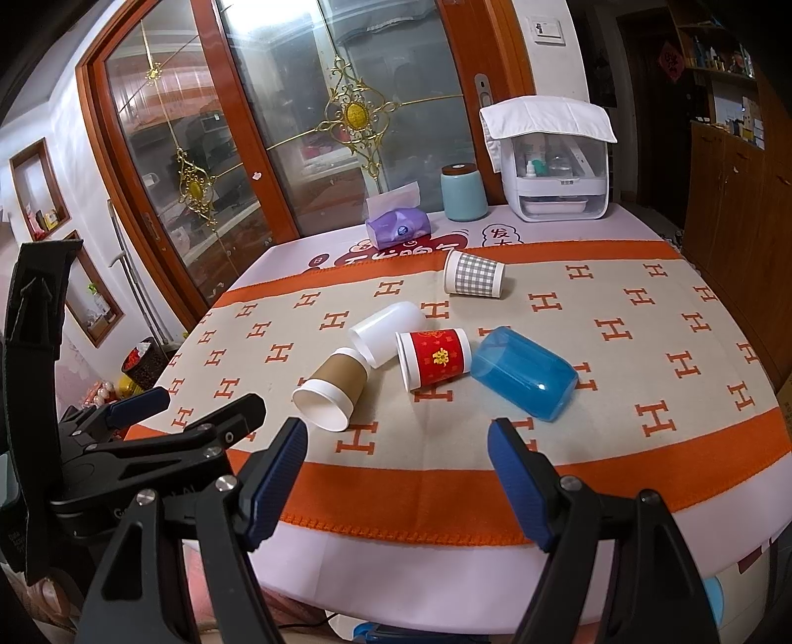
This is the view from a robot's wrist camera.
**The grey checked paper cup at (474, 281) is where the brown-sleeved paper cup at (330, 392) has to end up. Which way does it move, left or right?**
Right

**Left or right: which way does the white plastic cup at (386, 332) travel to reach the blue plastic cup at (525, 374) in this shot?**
Right

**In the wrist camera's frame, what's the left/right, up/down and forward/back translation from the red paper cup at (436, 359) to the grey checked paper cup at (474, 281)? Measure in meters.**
Right: 0.071 meters, up: 0.107 meters, forward: 0.105 meters

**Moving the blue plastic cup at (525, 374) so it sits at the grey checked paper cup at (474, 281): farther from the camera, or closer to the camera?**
Farther

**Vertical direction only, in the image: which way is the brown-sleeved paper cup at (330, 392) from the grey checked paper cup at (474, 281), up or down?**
Down

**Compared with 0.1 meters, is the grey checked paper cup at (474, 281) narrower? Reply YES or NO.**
YES

